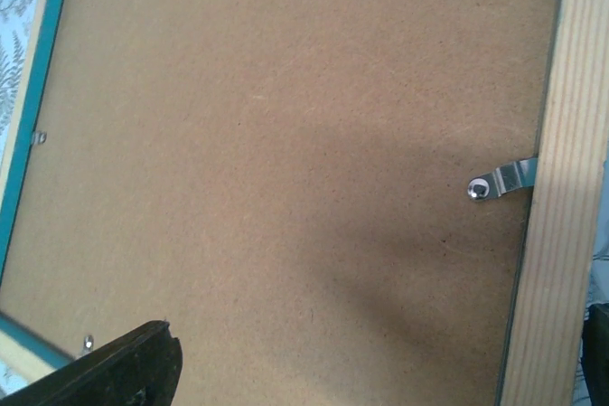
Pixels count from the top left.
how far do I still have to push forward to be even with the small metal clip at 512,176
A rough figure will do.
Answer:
3 centimetres
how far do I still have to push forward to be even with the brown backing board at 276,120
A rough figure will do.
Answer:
8 centimetres
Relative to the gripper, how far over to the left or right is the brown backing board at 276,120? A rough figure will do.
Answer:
4 centimetres to the left
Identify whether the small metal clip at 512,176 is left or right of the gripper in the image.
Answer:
right
